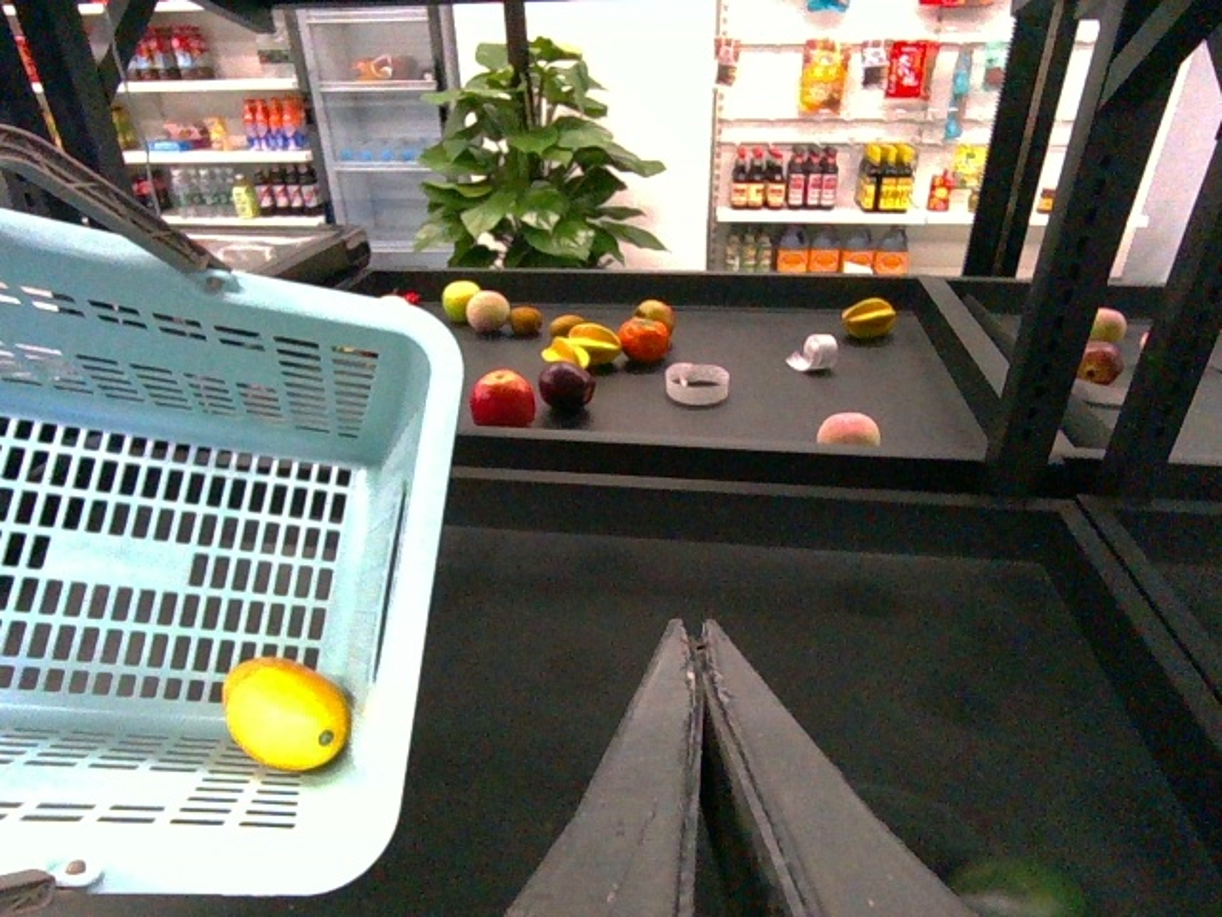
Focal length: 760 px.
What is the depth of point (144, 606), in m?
0.519
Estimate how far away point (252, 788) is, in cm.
42.4
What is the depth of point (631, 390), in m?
1.182
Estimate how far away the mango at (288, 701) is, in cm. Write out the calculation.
Physical size ≈ 6.3 cm
Edges: (288, 660), (288, 770)
Size in the image = 770 - 660 = 110 px
Depth = focal length * physical size / size in the image = 760 * 6.3 / 110 = 43.5 cm
